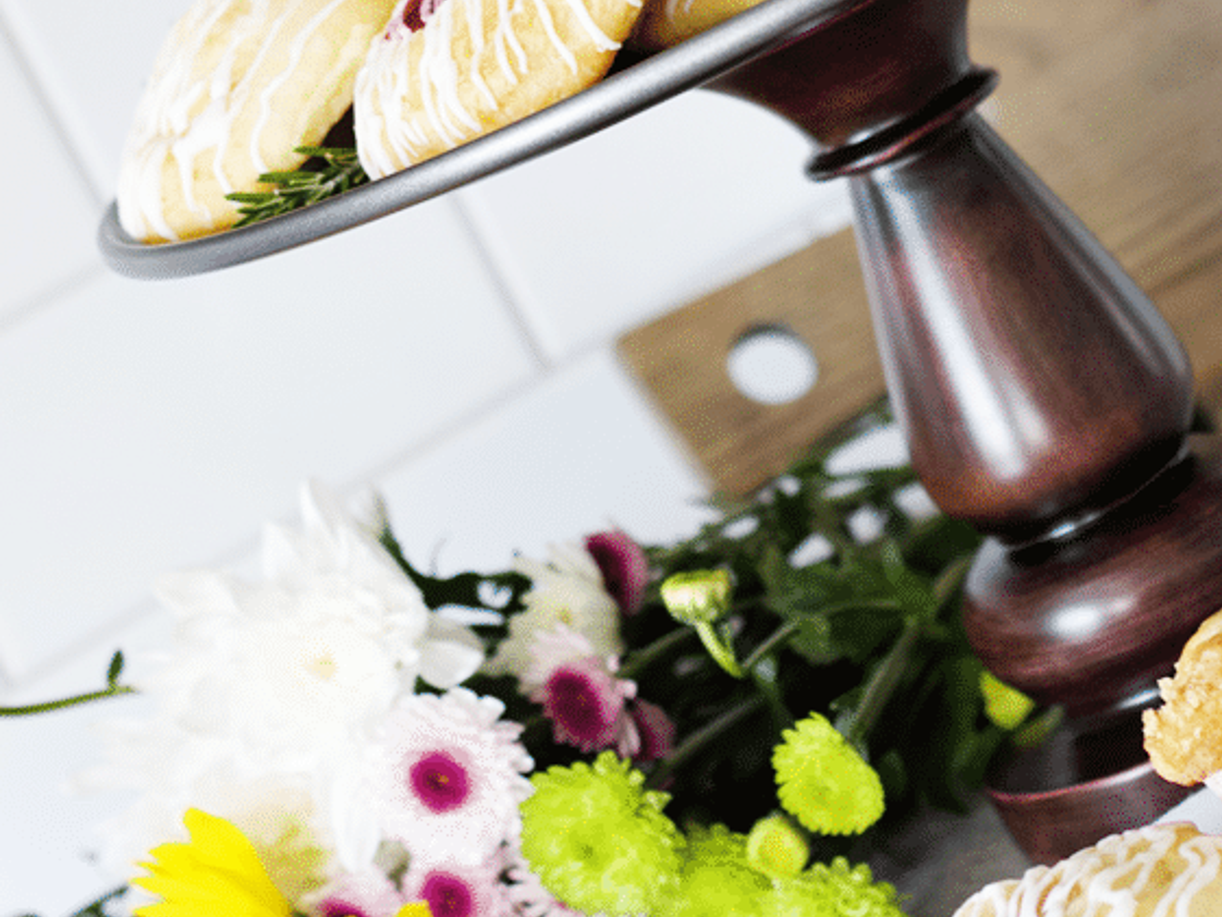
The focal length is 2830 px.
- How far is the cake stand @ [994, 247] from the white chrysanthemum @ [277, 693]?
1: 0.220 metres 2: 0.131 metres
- 1
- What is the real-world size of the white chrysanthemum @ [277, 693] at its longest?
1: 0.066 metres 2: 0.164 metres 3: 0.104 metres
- 3
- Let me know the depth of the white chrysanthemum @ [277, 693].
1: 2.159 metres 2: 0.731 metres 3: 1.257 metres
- 2
